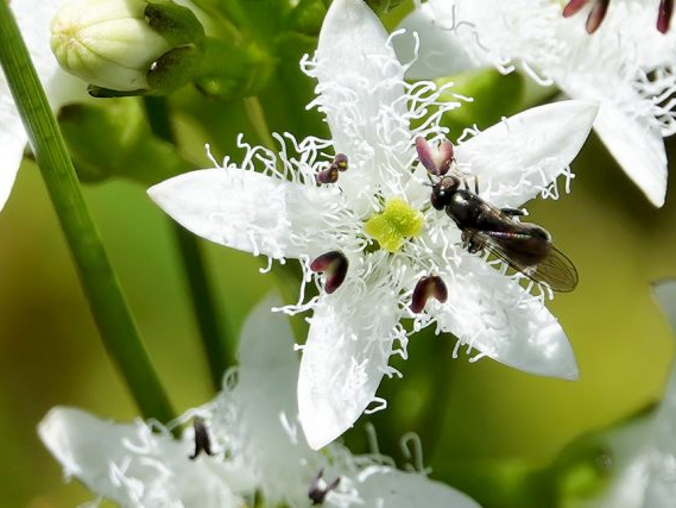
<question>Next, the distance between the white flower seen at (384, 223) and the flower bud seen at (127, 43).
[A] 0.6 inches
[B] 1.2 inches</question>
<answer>[A] 0.6 inches</answer>
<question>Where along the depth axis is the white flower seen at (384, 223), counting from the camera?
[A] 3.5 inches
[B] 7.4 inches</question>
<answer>[A] 3.5 inches</answer>
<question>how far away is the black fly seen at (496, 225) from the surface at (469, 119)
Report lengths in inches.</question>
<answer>0.3 inches</answer>
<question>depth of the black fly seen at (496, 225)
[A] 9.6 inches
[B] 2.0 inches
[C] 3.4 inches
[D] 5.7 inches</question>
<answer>[C] 3.4 inches</answer>
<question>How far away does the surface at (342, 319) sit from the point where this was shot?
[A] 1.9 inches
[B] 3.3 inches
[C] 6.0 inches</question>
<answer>[B] 3.3 inches</answer>
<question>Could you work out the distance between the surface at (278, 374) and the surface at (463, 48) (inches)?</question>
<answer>0.7 inches</answer>
